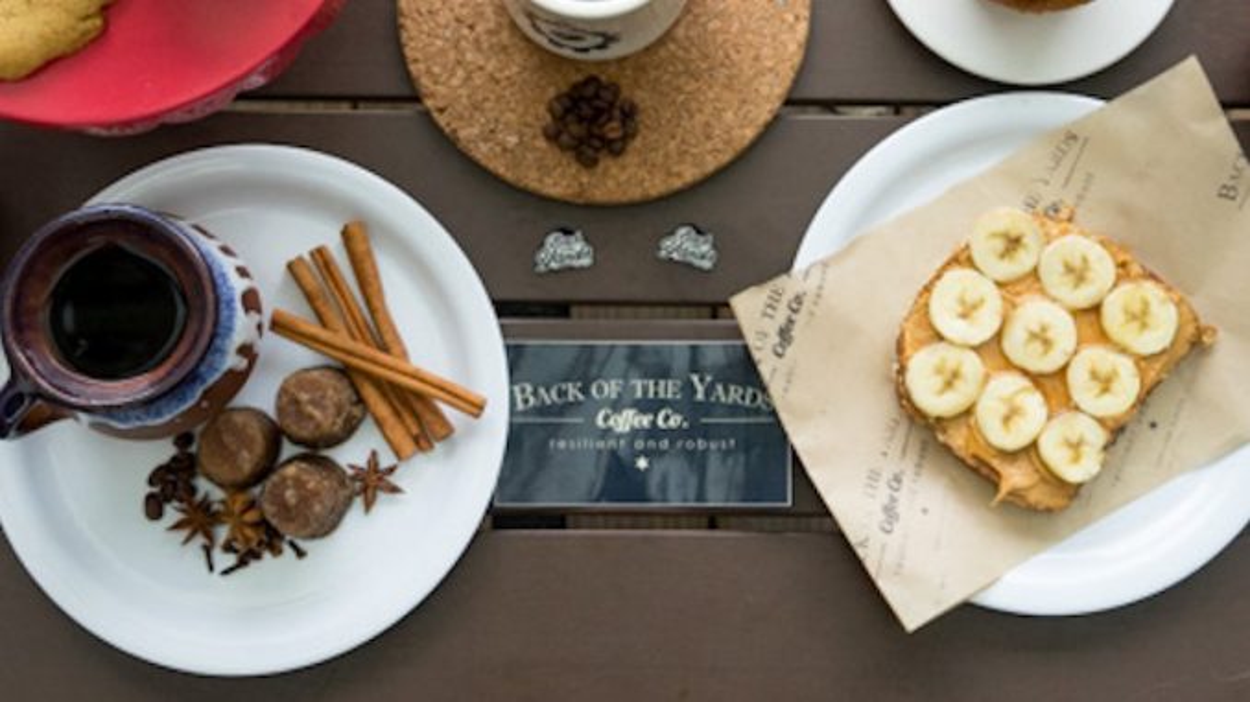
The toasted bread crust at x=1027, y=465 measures 8.8 cm across.
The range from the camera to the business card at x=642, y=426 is 67.0 cm.
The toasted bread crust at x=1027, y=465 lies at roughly 65.4 cm from the camera.
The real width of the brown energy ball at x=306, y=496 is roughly 2.9 cm.
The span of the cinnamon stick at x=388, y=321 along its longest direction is 7.6 cm.
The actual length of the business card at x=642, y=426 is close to 9.0 cm.
